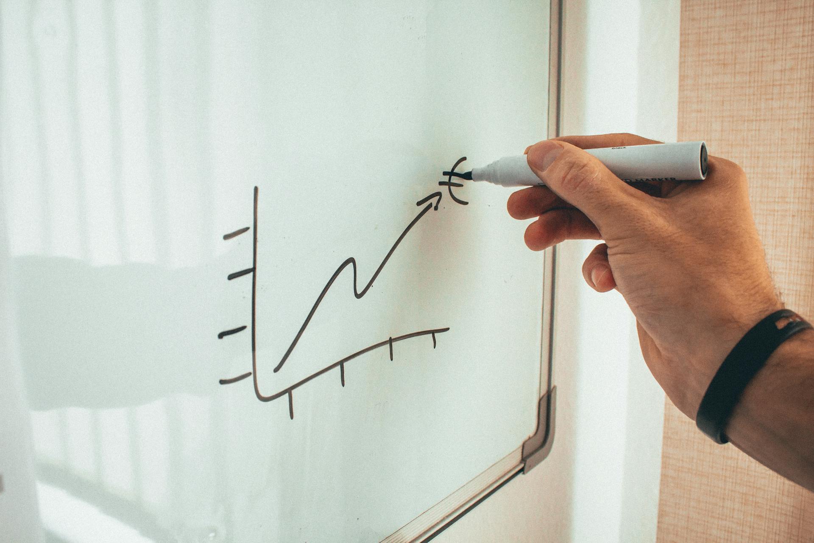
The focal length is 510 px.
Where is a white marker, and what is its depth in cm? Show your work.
Position in the image: (614, 161)
Edge pixels: (444, 173), (705, 159)
Span in pixels = √((705 - 444)² + (173 - 159)²) = 261 px
Real span ≈ 12.3 cm
Distance = focal length · real span / span in pixels = 510 · 12.3 / 261 = 24.0 cm
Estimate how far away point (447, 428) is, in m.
0.292
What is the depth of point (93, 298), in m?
0.158
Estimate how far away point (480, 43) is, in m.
0.285
